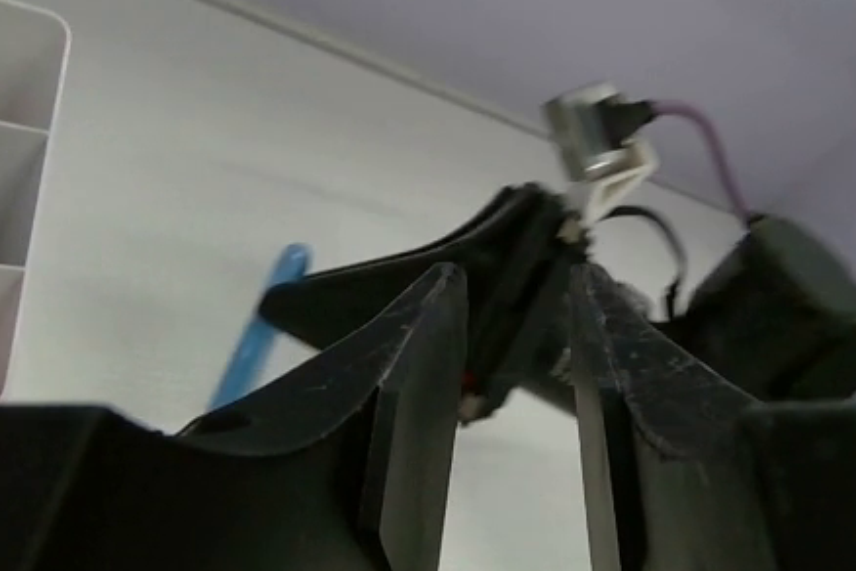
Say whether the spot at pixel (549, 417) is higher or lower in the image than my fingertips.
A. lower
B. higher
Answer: A.
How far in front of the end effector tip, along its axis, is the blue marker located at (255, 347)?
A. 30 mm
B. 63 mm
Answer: B.
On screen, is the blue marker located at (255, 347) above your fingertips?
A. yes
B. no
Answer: B.
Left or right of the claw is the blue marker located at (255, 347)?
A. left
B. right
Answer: A.
